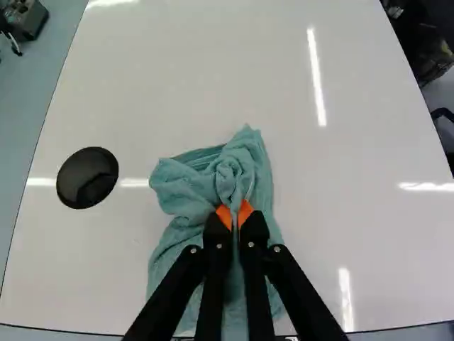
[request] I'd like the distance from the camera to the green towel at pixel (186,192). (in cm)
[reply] 17.2
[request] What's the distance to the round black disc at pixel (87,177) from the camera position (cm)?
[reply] 23.2
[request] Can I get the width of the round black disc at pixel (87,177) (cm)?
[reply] 9.0
